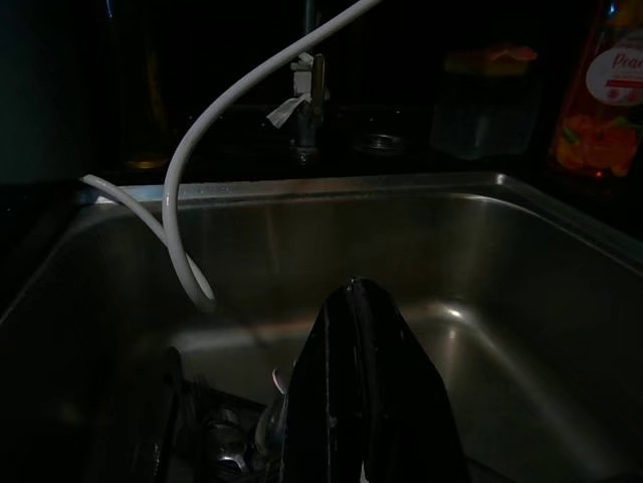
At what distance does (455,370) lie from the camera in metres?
0.50

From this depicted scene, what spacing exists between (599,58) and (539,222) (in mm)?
192

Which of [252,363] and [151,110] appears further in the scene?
[252,363]

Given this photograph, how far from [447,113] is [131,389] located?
51.0cm

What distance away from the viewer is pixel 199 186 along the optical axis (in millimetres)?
461

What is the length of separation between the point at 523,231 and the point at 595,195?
8.4 centimetres

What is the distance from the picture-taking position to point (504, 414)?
1.462ft

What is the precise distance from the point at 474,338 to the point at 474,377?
2.47 inches

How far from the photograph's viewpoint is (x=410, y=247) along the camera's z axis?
21.09 inches

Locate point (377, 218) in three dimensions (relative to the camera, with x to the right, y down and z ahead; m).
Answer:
(0.074, -0.019, 0.512)

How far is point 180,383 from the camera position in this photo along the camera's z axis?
0.45 metres

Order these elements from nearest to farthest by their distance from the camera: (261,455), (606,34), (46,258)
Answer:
1. (46,258)
2. (261,455)
3. (606,34)

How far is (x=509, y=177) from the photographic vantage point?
531mm

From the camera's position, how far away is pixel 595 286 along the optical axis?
1.311ft

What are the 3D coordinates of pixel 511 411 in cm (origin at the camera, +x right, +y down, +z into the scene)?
(21.6, 19.9, 44.7)

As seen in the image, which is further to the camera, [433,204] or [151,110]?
[433,204]

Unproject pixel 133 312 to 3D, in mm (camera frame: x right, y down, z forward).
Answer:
(-204, 87, 443)

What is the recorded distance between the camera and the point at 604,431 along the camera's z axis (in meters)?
0.39

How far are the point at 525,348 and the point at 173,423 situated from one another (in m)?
0.41

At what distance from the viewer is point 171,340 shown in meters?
0.48

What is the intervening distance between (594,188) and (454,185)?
0.517 feet

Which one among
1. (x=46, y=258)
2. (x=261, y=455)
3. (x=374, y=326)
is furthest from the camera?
(x=261, y=455)
